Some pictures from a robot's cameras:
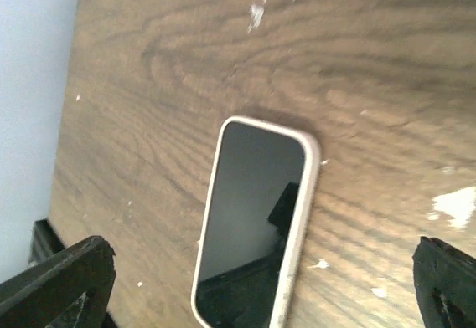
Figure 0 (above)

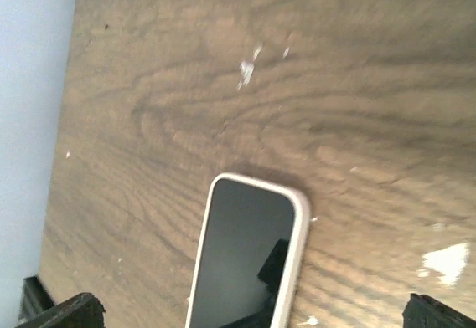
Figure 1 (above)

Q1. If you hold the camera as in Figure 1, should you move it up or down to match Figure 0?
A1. down

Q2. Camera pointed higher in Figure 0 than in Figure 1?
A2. no

